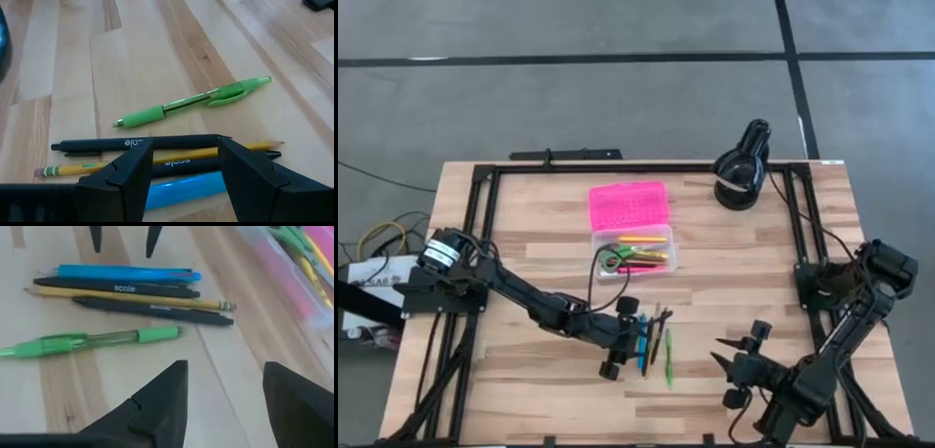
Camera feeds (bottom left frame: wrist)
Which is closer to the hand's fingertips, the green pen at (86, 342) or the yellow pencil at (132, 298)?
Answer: The green pen
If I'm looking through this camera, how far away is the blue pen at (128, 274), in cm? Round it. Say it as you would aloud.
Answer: Twenty-eight centimetres
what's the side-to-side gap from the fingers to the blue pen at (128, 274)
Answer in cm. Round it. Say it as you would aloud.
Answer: Seven centimetres left
